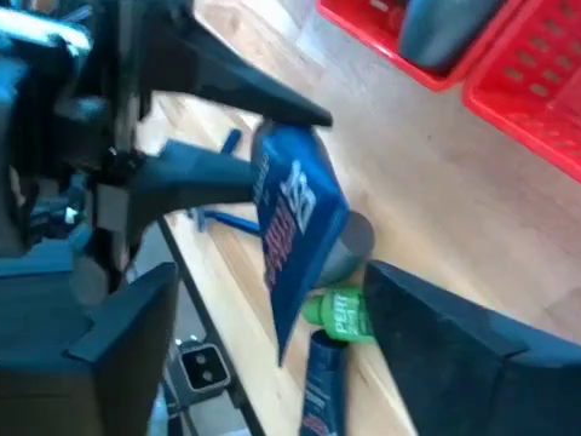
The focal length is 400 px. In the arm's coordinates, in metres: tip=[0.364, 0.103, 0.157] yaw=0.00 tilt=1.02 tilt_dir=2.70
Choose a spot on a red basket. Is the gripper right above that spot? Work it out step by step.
Red basket: at (548, 85)
Spot straight below the gripper: (284, 283)
Gap right in the picture ~ 0.013 m
Gap up in the picture ~ 0.083 m
Picture right, in the arm's axes = (cos(yaw), sin(yaw)) = (cos(0.00), sin(0.00)) = (1.000, 0.000)
Picture up, in the arm's axes = (-sin(yaw), cos(yaw)) = (0.000, 1.000)
Move = gap right * picture right + gap up * picture up = 0.013 * (1.000, 0.000) + 0.083 * (0.000, 1.000) = (0.013, 0.083) m
Target = tip + move = (0.364, 0.103) + (0.013, 0.083) = (0.377, 0.186) m
Length of the move = sqrt(0.013**2 + 0.083**2) = 0.084 m
Lined up (within 0.02 m)? 0.084 >= 0.02, so no
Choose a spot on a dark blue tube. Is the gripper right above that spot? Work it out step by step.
Dark blue tube: at (322, 403)
Spot straight below the gripper: (284, 283)
Gap right in the picture ~ -0.118 m (as if seen from straight overhead; perspective puts the point's pixel right of the landing spot)
Gap up in the picture ~ -0.114 m
Picture right, in the arm's axes = (cos(yaw), sin(yaw)) = (cos(0.00), sin(0.00)) = (1.000, 0.000)
Picture up, in the arm's axes = (-sin(yaw), cos(yaw)) = (0.000, 1.000)
Move = gap right * picture right + gap up * picture up = -0.118 * (1.000, 0.000) + (-0.114) * (0.000, 1.000) = (-0.118, -0.114) m
Target = tip + move = (0.364, 0.103) + (-0.118, -0.114) = (0.246, -0.011) m
Length of the move = sqrt((-0.118)**2 + (-0.114)**2) = 0.164 m
Lined up (within 0.02 m)? 0.164 >= 0.02, so no
